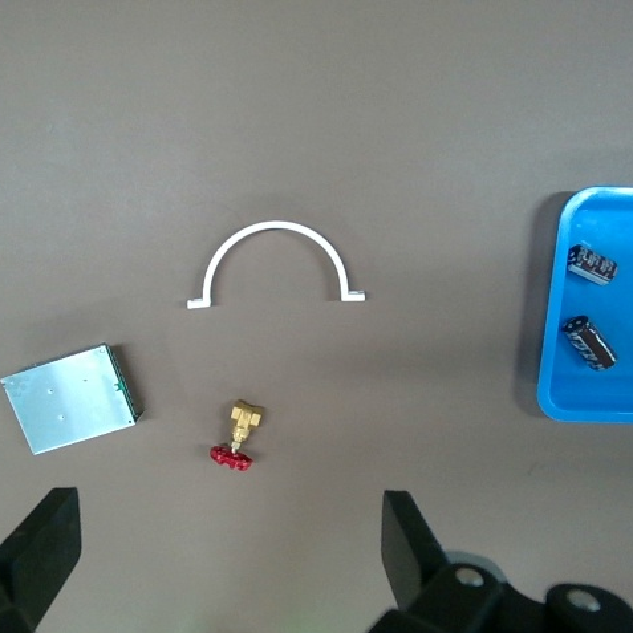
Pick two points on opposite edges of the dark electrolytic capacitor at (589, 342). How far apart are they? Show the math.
Actual size ≈ 6.7 cm
Edges: (570, 318), (608, 366)
Size in pixels = sqrt((608 - 570)^2 + (366 - 318)^2) = 61 px
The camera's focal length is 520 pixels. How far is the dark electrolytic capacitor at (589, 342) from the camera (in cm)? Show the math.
Distance from the camera = focal length * actual size / size in pixels = 520 * 6.7 / 61 = 57.1 cm
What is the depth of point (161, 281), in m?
0.597
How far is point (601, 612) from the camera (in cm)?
9.2
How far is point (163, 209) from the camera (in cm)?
58.1
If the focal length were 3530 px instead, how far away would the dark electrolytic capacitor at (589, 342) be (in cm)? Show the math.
Distance from the camera = focal length * actual size / size in pixels = 3530 * 6.7 / 61 = 387.7 cm
